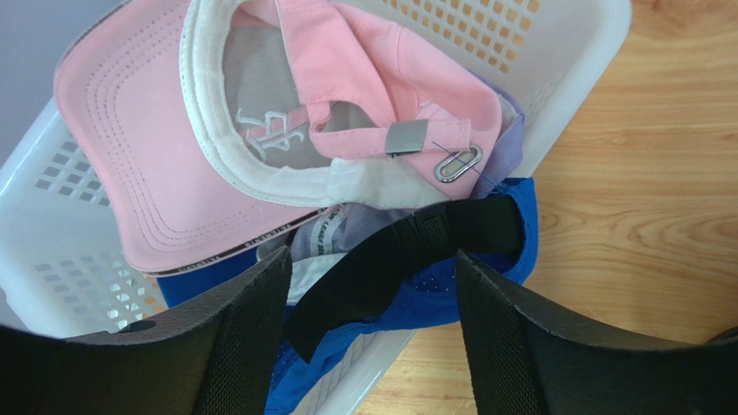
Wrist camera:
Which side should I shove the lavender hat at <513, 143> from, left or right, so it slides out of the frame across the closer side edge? left
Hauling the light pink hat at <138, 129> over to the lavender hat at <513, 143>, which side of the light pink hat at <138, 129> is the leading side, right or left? right
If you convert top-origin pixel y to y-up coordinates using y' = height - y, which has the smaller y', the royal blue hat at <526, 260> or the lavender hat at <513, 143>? the royal blue hat
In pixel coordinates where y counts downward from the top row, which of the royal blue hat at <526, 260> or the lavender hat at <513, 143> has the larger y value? the royal blue hat
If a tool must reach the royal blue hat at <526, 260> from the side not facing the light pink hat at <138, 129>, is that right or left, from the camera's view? right
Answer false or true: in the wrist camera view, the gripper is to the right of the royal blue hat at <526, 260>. false
